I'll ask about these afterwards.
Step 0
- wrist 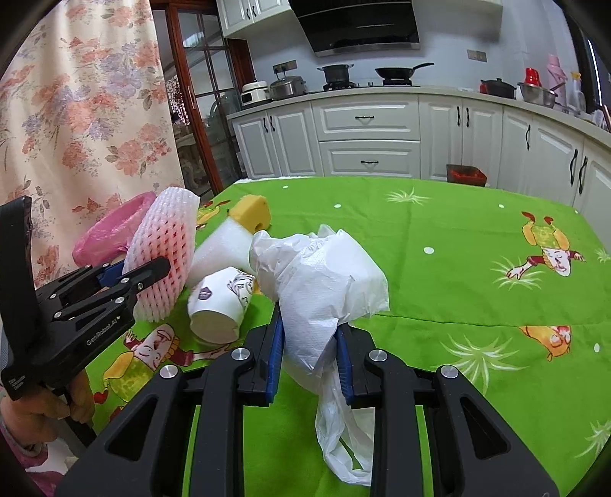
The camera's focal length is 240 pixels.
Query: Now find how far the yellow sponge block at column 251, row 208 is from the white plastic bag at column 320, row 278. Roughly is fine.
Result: 22 cm
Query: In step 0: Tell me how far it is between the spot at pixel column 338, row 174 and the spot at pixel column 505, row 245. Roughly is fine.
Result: 161 cm
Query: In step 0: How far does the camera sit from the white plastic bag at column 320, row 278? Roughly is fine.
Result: 10 cm
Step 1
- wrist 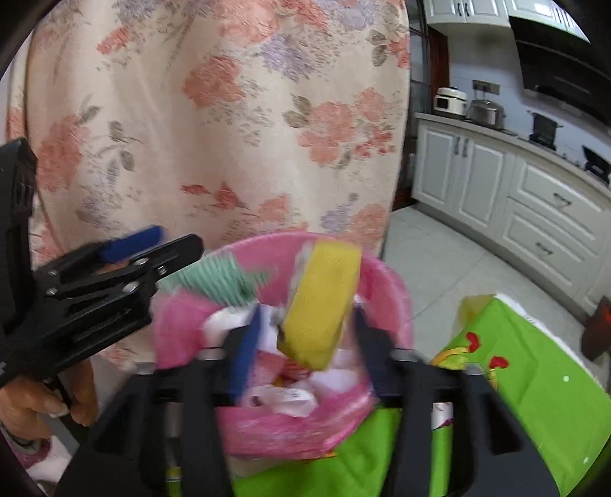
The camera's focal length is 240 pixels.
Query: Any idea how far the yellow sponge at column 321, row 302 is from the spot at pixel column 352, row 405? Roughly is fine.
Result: 8 cm
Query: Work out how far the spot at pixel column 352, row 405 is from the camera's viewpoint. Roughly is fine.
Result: 13 cm
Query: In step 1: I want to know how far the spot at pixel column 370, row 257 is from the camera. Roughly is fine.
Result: 25 cm
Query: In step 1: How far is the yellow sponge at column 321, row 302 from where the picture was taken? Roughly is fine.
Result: 12 cm
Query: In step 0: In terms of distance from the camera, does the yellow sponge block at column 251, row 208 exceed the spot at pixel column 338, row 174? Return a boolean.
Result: false
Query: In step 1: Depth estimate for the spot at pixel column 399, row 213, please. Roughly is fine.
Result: 175 cm
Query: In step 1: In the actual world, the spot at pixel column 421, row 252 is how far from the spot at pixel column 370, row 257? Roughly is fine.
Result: 127 cm
